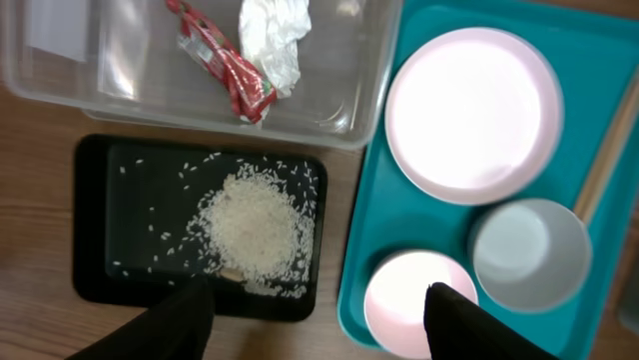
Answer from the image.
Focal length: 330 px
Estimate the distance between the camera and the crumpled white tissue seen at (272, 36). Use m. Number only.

0.326

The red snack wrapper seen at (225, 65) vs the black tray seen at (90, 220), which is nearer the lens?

red snack wrapper

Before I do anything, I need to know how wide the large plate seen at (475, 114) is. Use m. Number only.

0.186

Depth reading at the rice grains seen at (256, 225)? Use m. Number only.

0.378

